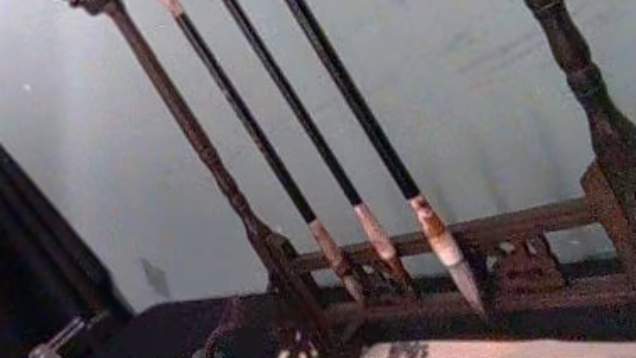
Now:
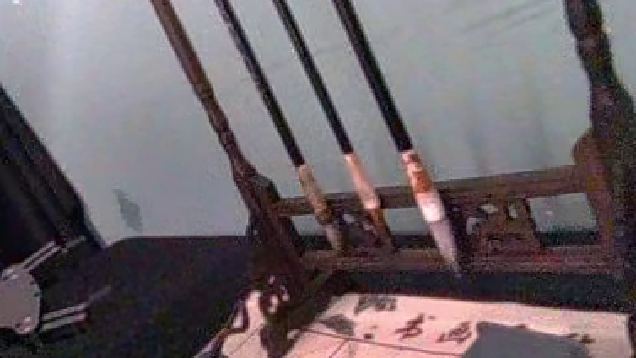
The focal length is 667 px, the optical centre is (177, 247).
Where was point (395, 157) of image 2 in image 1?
[404, 205]
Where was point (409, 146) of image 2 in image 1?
[416, 192]
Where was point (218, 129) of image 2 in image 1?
[228, 192]
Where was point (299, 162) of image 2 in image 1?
[310, 218]
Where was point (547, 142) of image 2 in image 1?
[560, 174]
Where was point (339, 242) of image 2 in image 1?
[361, 293]
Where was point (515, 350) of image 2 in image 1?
out of view
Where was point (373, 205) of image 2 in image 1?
[389, 253]
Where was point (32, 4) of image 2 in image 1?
[41, 89]
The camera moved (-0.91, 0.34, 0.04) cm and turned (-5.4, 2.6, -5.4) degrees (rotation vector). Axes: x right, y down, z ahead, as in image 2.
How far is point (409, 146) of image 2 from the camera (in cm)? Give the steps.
Match in image 1: (416, 192)
Lens distortion: small
With the camera's turn undone = (416, 192) rotated by (5.4, -2.6, 5.4) degrees = (392, 151)
Disparity in x = 392 - 409 = -17 px
Pixels from centre = 392 - 177 = 215 px
Depth = (focal length * move right - pixels from centre * move ahead) / disparity = (667 * (-0.91) - 215 * 0.04) / (-17) = (-606.97 - 8.6) / (-17) = -615.57 / (-17) = 36.2 cm
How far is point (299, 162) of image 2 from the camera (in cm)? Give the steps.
Match in image 1: (310, 218)
Lens distortion: small
With the camera's turn undone = (310, 218) rotated by (5.4, -2.6, 5.4) degrees = (285, 166)
Disparity in x = 285 - 299 = -14 px
Pixels from centre = 285 - 177 = 108 px
Depth = (focal length * move right - pixels from centre * move ahead) / disparity = (667 * (-0.91) - 108 * 0.04) / (-14) = (-606.97 - 4.32) / (-14) = -611.29 / (-14) = 43.7 cm
